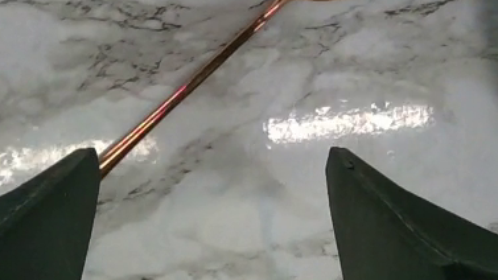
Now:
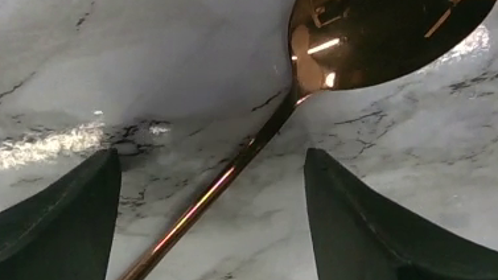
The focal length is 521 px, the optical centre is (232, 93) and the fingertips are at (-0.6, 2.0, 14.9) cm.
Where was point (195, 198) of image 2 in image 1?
[196, 74]
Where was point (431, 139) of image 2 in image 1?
[369, 51]
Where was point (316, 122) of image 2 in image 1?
[292, 24]
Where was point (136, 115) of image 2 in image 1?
out of view
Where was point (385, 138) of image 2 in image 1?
[337, 45]
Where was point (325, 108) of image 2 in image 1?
[300, 15]
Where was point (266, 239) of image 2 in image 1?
[243, 117]
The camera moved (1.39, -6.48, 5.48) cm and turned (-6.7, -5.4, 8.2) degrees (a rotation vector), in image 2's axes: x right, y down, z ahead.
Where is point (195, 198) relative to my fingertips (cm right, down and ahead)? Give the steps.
Match in image 1: (196, 74)
Lens distortion: small
Corrected for the turn = (196, 74) rotated by (6.7, 5.4, -8.2) degrees = (238, 15)
Parallax in y = 15 - 198 = -183 px
Pixels from centre = 15 - 93 = -78 px
Depth = (focal length * move down - pixels from centre * move ahead) / parallax = (521 * (-6.48) - (-78) * 5.48) / (-183) = (-3376.08 - (-427.44)) / (-183) = -2948.64 / (-183) = 16.1 cm
Right of the camera = (x - centre x) * depth / focal length = (195 - 232) * 16.1 / 521 = -1.1 cm
Down from the camera = (y - centre y) * depth / focal length = (198 - 93) * 16.1 / 521 = 3.2 cm
Offset = (right, down, depth) - fingertips = (-1.1, 3.2, 16.1) - (-0.6, 2.0, 14.9) = (-0.5, 1.2, 1.2) cm
Between the fingers? maybe
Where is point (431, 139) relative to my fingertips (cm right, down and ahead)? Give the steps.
Match in image 1: (369, 51)
Lens distortion: small
Corrected for the turn = (369, 51) rotated by (6.7, 5.4, -8.2) degrees = (414, -37)
Parallax in y = -37 - 139 = -176 px
Pixels from centre = -37 - 93 = -130 px
Depth = (focal length * move down - pixels from centre * move ahead) / parallax = (521 * (-6.48) - (-130) * 5.48) / (-176) = (-3376.08 - (-712.4)) / (-176) = -2663.68 / (-176) = 15.1 cm
Right of the camera = (x - centre x) * depth / focal length = (431 - 232) * 15.1 / 521 = 5.8 cm
Down from the camera = (y - centre y) * depth / focal length = (139 - 93) * 15.1 / 521 = 1.3 cm
Offset = (right, down, depth) - fingertips = (5.8, 1.3, 15.1) - (-0.6, 2.0, 14.9) = (6.4, -0.7, 0.2) cm
Between the fingers? no
